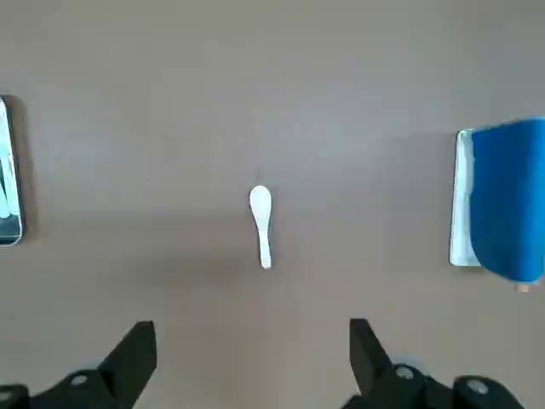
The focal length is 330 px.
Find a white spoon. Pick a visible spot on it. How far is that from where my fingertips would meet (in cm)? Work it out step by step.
Where the fingertips would meet: pixel (255, 321), depth ≈ 15.6 cm
White spoon: pixel (260, 195), depth ≈ 56.6 cm
Ahead = object depth - fingertip depth = 56.6 - 15.6 = 41.0 cm
Right of the fingertips ≈ -1.5 cm
Down from the fingertips ≈ -7.2 cm
Total distance = sqrt(ahead^2 + right^2 + down^2) = sqrt(41.0^2 + (-1.5)^2 + (-7.2)^2) = 41.7 cm
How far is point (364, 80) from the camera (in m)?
0.56
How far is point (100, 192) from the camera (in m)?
0.58
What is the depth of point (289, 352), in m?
0.61
